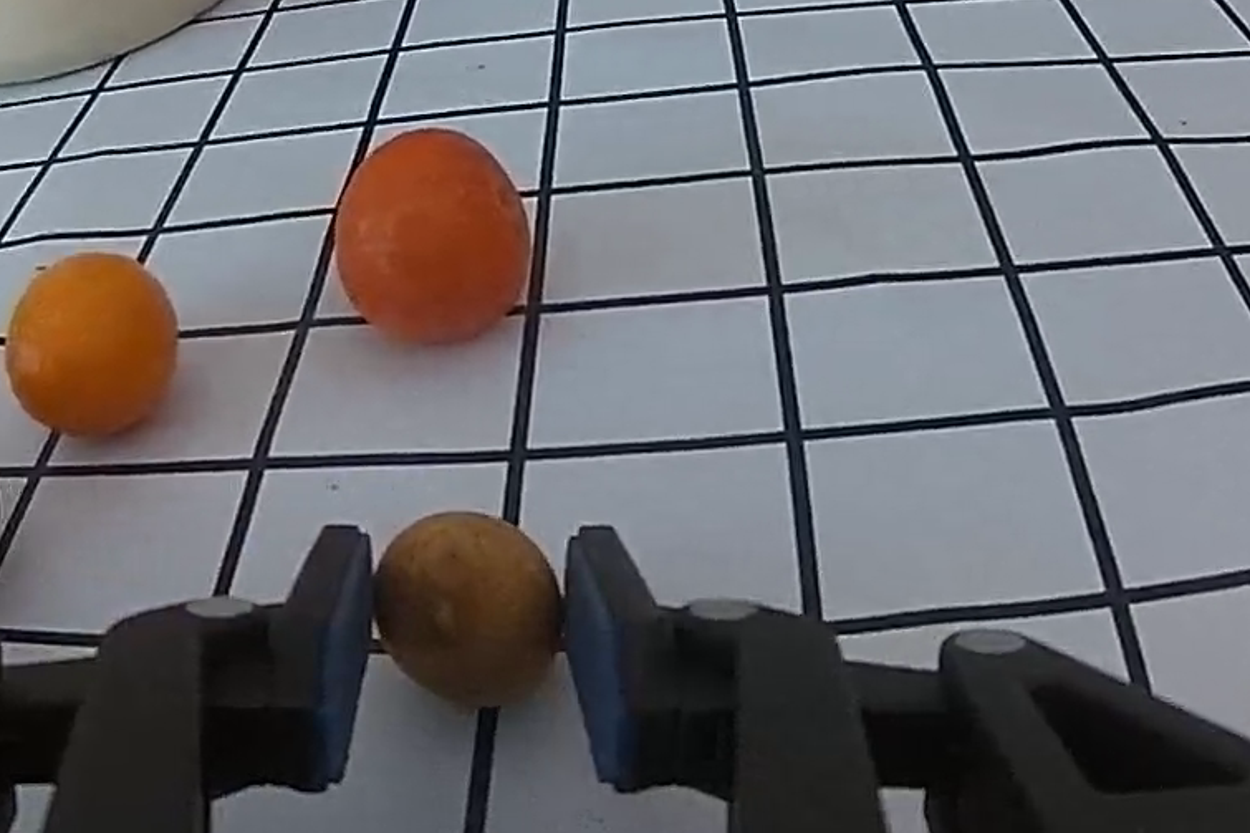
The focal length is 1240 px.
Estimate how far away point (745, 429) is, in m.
0.202
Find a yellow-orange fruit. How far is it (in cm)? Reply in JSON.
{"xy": [90, 340], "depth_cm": 21.4}
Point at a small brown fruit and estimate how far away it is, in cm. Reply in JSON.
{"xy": [467, 605], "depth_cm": 13.1}
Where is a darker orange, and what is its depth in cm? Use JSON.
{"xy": [429, 232], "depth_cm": 21.6}
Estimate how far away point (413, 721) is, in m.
0.167
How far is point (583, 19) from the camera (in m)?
0.335
